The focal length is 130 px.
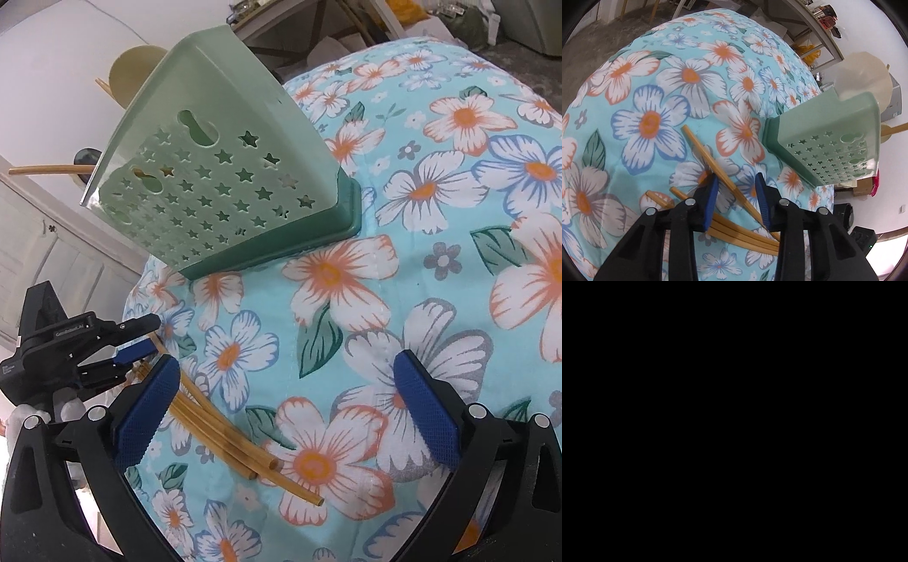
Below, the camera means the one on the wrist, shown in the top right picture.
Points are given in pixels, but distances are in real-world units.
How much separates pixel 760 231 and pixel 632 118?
0.17m

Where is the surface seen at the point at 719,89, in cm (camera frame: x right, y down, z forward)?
(-1.5, -5.3, 11.8)

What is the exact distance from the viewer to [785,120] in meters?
0.15

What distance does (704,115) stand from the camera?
11.1 centimetres

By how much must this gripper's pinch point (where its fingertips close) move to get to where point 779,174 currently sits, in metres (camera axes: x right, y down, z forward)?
(0.055, 0.001, 0.027)

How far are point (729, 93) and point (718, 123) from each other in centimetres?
3.4

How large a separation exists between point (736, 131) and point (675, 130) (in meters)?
0.06

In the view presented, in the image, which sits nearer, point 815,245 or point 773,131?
point 815,245

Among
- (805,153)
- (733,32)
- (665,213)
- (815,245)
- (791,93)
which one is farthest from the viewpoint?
(791,93)

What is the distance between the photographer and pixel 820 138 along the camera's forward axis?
0.12 m

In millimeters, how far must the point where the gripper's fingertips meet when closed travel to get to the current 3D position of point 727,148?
35

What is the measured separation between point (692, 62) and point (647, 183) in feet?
0.36

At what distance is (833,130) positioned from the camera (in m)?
0.10

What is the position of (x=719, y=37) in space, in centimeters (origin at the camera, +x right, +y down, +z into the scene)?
(-2.3, -15.7, 14.5)

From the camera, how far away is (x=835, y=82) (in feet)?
0.33

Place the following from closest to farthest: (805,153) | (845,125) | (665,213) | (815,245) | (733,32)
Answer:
(815,245)
(665,213)
(845,125)
(805,153)
(733,32)

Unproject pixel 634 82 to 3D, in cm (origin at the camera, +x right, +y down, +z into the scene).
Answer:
(-8.1, -5.1, 7.4)

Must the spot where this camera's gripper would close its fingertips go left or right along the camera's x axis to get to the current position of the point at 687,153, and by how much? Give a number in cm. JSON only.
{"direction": "left", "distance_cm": 3.7}

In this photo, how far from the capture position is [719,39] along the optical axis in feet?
0.47

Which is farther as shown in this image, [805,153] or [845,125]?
[805,153]

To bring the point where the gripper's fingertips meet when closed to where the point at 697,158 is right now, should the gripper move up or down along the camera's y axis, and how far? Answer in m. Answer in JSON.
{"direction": "up", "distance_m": 0.025}

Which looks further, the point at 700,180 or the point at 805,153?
the point at 805,153

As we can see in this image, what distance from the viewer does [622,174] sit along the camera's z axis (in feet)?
0.22

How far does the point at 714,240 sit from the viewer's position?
0.10 metres

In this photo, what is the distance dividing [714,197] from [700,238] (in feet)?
0.14

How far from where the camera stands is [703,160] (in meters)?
0.10
